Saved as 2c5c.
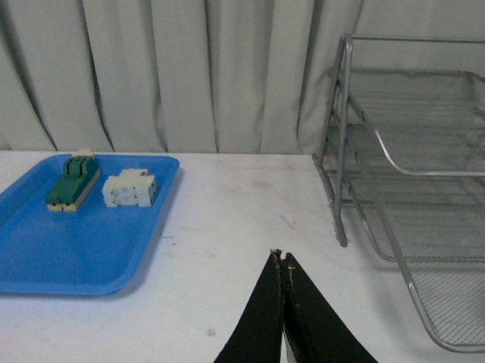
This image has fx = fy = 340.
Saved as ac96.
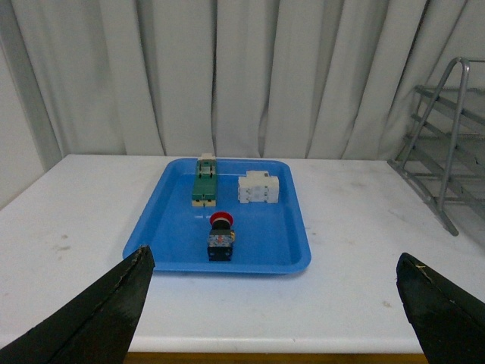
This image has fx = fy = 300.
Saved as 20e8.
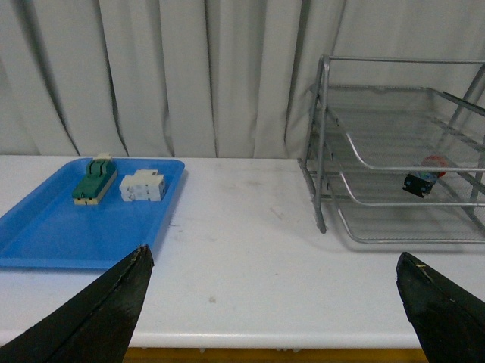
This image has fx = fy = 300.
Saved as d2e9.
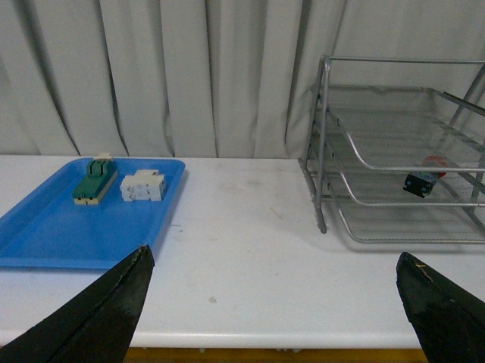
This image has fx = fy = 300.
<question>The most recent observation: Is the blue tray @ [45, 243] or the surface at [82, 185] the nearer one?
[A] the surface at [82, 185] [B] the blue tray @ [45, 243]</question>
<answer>[B]</answer>
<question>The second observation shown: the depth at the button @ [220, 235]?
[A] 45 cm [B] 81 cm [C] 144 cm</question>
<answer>[A]</answer>
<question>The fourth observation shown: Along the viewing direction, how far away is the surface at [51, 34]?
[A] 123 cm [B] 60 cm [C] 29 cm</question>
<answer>[B]</answer>
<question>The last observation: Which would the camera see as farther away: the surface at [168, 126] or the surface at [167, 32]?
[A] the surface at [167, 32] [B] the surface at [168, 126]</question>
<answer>[B]</answer>
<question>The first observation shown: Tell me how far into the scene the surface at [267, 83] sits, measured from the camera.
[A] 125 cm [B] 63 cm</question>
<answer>[B]</answer>
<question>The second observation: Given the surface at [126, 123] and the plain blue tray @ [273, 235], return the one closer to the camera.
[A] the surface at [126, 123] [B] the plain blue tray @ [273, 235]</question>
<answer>[B]</answer>
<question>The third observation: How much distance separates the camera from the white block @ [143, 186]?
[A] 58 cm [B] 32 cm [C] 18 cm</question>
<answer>[A]</answer>
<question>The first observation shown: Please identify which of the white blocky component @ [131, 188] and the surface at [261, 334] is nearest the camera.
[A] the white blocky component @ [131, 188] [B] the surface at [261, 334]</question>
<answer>[B]</answer>
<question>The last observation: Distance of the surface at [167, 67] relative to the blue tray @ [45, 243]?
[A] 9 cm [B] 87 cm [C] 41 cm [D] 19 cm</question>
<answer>[C]</answer>
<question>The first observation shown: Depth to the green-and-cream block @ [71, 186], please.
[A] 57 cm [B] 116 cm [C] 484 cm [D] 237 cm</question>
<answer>[A]</answer>
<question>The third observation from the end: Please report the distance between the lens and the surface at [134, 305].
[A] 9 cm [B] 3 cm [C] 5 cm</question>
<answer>[A]</answer>
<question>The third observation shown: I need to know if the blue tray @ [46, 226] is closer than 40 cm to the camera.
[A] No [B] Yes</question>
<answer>[A]</answer>
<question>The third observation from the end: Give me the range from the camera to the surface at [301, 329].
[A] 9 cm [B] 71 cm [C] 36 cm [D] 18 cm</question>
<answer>[C]</answer>
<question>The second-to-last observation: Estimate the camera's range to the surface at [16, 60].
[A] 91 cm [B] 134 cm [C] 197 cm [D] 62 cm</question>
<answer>[D]</answer>
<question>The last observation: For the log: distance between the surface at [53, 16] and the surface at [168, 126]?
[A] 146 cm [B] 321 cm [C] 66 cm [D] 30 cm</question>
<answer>[D]</answer>
